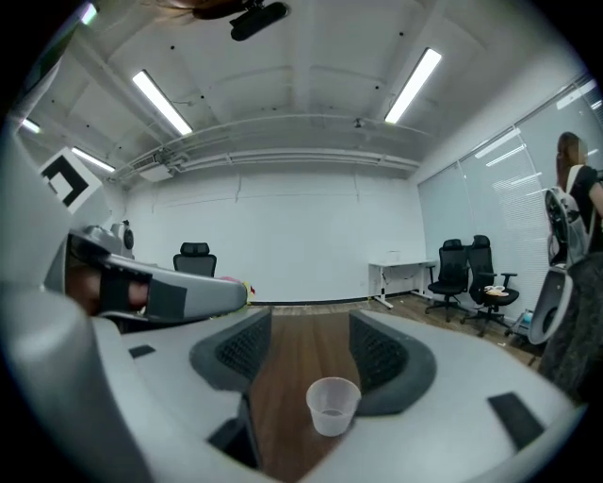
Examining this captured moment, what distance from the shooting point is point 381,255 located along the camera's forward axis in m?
2.596

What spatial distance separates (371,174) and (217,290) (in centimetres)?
337.5

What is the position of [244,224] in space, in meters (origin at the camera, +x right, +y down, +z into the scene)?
(-1.235, -0.318, 2.589)

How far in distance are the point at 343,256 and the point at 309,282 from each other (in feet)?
2.607

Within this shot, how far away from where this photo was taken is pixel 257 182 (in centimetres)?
268.6

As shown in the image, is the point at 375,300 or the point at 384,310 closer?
the point at 384,310

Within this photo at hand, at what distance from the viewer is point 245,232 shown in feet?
8.449

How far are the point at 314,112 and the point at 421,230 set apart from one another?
10.585 ft

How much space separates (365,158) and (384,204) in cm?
101.1

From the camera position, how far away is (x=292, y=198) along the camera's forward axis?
266.8 cm

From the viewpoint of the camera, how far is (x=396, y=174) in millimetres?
2763

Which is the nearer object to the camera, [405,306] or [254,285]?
[405,306]

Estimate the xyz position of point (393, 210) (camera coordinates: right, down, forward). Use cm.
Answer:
(176.3, -61.8, 267.0)

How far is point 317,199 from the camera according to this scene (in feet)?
8.790

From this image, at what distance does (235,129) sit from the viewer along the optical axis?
2.283 m

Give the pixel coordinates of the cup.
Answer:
(332, 405)

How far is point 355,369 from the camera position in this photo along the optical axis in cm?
23.5
